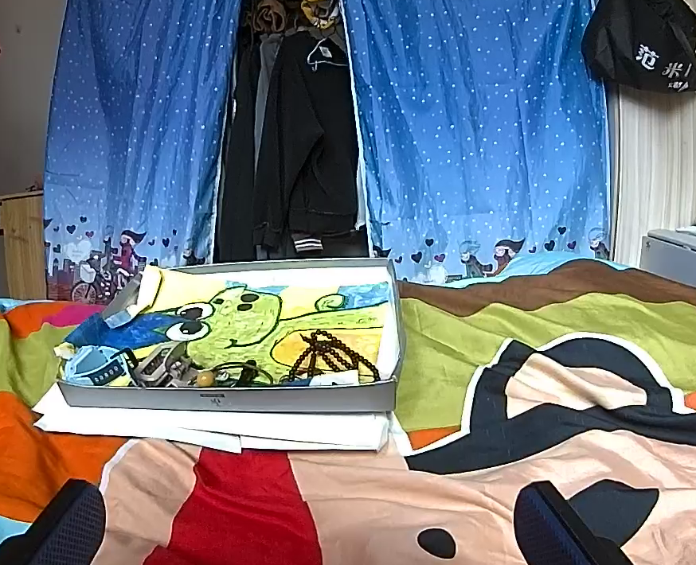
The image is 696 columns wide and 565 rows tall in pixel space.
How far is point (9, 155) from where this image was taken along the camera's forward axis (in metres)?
2.23

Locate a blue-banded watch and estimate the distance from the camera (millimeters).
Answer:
(99,364), 455 millimeters

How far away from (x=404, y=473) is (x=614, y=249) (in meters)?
1.13

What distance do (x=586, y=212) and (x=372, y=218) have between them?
1.828 feet

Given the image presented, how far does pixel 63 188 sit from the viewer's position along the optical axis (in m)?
1.31

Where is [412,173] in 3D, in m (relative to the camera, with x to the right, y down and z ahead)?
(0.167, -0.279, 1.226)

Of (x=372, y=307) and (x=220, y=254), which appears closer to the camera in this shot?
(x=372, y=307)

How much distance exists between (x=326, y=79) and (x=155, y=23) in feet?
1.73

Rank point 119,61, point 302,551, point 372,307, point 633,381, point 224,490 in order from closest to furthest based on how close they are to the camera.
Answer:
1. point 302,551
2. point 224,490
3. point 633,381
4. point 372,307
5. point 119,61

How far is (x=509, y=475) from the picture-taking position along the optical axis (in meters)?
0.36

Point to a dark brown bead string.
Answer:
[330,352]

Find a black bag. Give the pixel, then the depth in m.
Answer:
[649, 46], 0.935 m

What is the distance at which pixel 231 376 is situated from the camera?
1.557ft

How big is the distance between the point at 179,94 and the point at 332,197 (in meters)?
0.52

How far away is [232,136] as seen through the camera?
1264mm

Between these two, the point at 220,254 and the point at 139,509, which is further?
the point at 220,254

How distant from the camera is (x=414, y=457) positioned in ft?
1.36

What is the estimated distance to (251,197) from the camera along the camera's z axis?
1.29m

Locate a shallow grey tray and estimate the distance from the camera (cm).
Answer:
(231, 402), 42.1 cm

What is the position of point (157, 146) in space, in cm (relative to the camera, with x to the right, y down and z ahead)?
(-52.4, -39.6, 126.7)

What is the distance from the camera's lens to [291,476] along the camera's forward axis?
393mm
